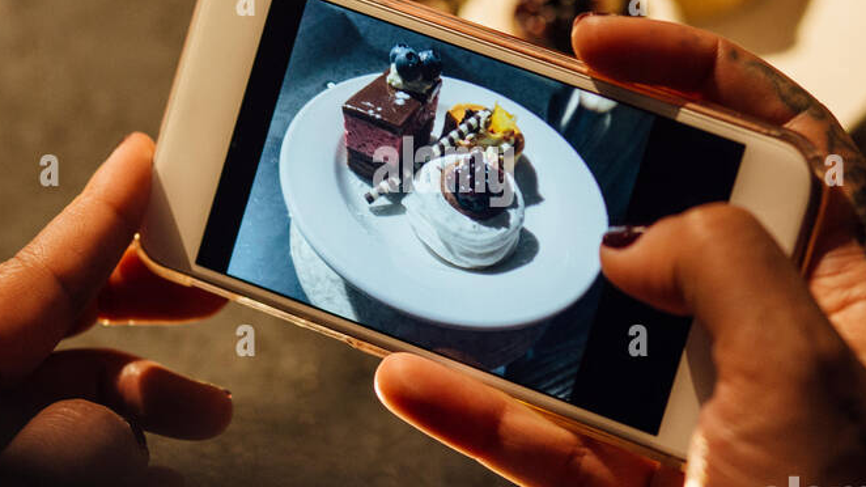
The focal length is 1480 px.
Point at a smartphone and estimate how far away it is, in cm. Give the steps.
Position in the image: (448, 190)
Endpoints: (172, 93), (805, 262)
Size in pixels = √((805 − 172)² + (262 − 93)²) = 655 px
True size ≈ 14.3 cm
Distance from the camera = focal length × true size / size in pixels = 1480 × 14.3 / 655 = 32.3 cm
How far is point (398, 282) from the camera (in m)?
0.32
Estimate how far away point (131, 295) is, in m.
0.38
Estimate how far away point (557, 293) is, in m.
0.32
